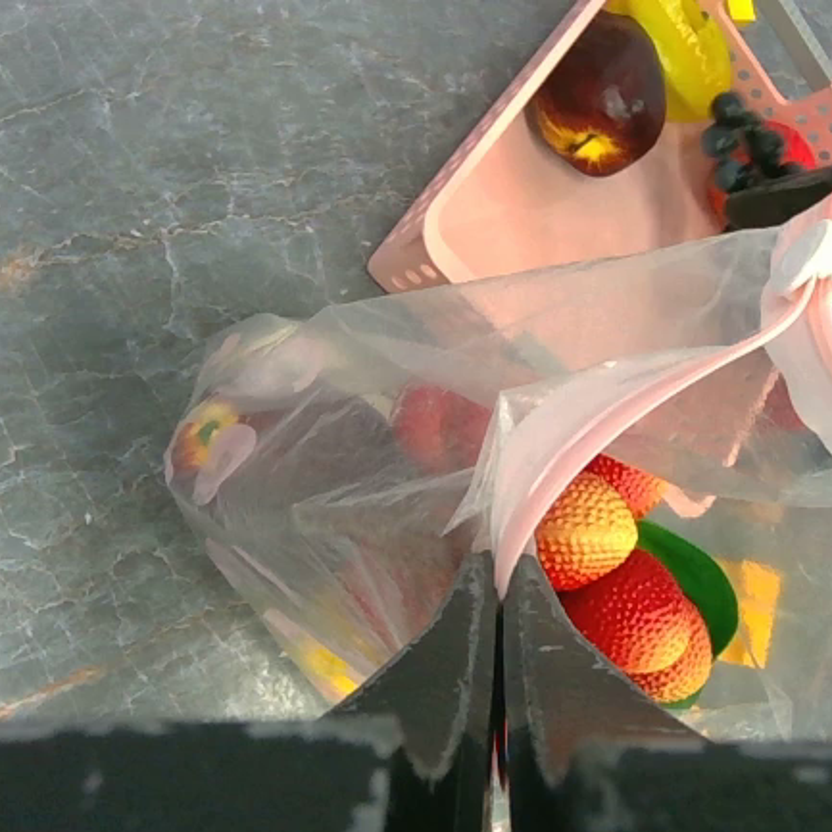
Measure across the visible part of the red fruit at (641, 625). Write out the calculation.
Physical size ≈ 3.4 cm
Edges: (605, 576), (670, 665)
Size in the image = √((670 - 605)² + (665 - 576)²) = 110 px
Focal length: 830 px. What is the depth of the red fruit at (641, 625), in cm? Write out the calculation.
Distance from the camera = focal length × physical size / size in the image = 830 × 3.4 / 110 = 25.7 cm
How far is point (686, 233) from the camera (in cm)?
54.0
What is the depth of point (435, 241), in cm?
35.1
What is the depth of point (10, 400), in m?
0.33
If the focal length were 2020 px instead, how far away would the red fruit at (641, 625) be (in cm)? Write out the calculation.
Distance from the camera = focal length × physical size / size in the image = 2020 × 3.4 / 110 = 62.4 cm
